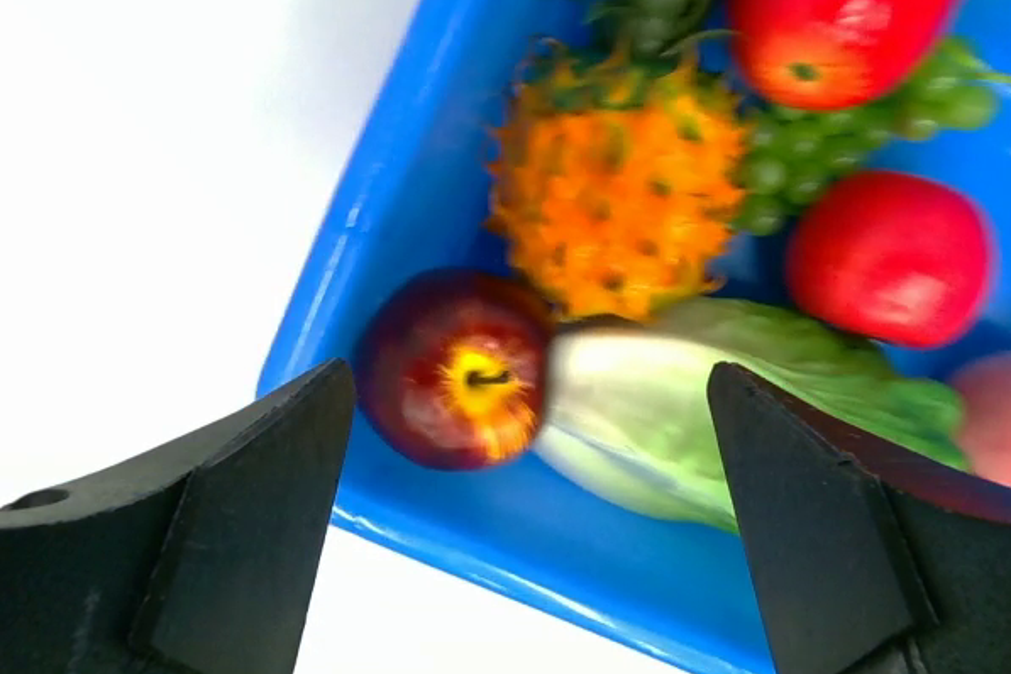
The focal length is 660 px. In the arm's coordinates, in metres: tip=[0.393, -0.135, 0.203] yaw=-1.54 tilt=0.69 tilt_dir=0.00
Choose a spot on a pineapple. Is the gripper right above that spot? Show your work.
Pineapple: pixel (615, 200)
Where the gripper would land: (532, 307)
Error right in the image ≈ 0.028 m
Error up in the image ≈ 0.037 m
Image right, in the arm's axes = (cos(yaw), sin(yaw)) = (cos(-1.54), sin(-1.54)) = (0.031, -1.000)
Image up, in the arm's axes = (-sin(yaw), cos(yaw)) = (1.000, 0.031)
Move = error right × image right + error up × image up = 0.028 × (0.031, -1.000) + 0.037 × (1.000, 0.031) = (0.038, -0.027) m
Target = tip + move = (0.393, -0.135) + (0.038, -0.027) = (0.431, -0.162) m
Length of the move = √(0.038² + (-0.027)²) = 0.047 m
Lined up (within 0.02 m)? 0.047 ≥ 0.02, so no
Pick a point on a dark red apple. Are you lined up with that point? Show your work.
Dark red apple: pixel (449, 358)
Where the gripper would land: (532, 307)
Error right in the image ≈ -0.027 m
Error up in the image ≈ -0.014 m
Image right, in the arm's axes = (cos(yaw), sin(yaw)) = (cos(-1.54), sin(-1.54)) = (0.031, -1.000)
Image up, in the arm's axes = (-sin(yaw), cos(yaw)) = (1.000, 0.031)
Move = error right × image right + error up × image up = -0.027 × (0.031, -1.000) + (-0.014) × (1.000, 0.031) = (-0.015, 0.027) m
Target = tip + move = (0.393, -0.135) + (-0.015, 0.027) = (0.378, -0.108) m
Length of the move = √((-0.015)² + 0.027²) = 0.031 m
Lined up (within 0.02 m)? 0.031 ≥ 0.02, so no
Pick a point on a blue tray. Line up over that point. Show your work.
Blue tray: pixel (661, 586)
Where the gripper would land: (532, 307)
Error right in the image ≈ 0.052 m
Error up in the image ≈ -0.113 m
Image right, in the arm's axes = (cos(yaw), sin(yaw)) = (cos(-1.54), sin(-1.54)) = (0.031, -1.000)
Image up, in the arm's axes = (-sin(yaw), cos(yaw)) = (1.000, 0.031)
Move = error right × image right + error up × image up = 0.052 × (0.031, -1.000) + (-0.113) × (1.000, 0.031) = (-0.111, -0.056) m
Target = tip + move = (0.393, -0.135) + (-0.111, -0.056) = (0.282, -0.191) m
Length of the move = √((-0.111)² + (-0.056)²) = 0.124 m
Already lined up (within 0.02 m)? 0.124 ≥ 0.02, so no
